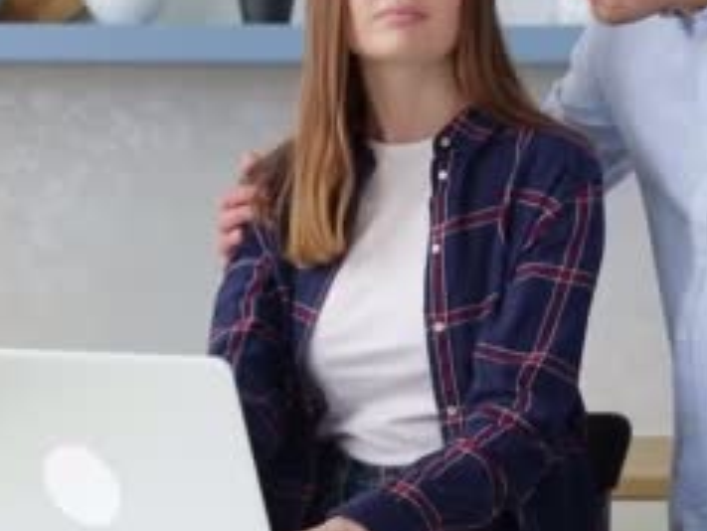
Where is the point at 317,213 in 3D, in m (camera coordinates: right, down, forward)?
(-0.04, -0.05, 2.57)

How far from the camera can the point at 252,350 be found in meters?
2.56

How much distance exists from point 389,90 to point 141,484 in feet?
2.54

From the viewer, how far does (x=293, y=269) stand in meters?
2.60

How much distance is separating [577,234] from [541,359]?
5.8 inches

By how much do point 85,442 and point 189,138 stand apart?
7.04 feet

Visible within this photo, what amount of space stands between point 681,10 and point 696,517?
19.7 inches

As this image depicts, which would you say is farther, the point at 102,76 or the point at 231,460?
the point at 102,76

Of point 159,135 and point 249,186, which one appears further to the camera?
point 159,135

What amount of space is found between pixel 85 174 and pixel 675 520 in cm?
174

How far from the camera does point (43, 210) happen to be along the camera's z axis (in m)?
4.15

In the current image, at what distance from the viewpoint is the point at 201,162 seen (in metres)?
4.14

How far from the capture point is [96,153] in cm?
415

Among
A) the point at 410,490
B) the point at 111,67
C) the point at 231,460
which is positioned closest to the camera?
the point at 231,460

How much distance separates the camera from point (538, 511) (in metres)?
2.50

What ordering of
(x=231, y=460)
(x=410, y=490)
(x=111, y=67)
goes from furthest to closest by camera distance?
(x=111, y=67) > (x=410, y=490) > (x=231, y=460)

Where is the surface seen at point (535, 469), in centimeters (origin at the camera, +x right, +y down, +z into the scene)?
(17, 19, 243)

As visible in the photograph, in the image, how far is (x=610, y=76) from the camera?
277 centimetres

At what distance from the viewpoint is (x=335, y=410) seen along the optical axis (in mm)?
2576

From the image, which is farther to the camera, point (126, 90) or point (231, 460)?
point (126, 90)

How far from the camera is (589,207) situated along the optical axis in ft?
8.41

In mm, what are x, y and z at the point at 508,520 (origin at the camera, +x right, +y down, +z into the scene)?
(149, 245, 2519)

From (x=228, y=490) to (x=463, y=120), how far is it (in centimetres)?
76
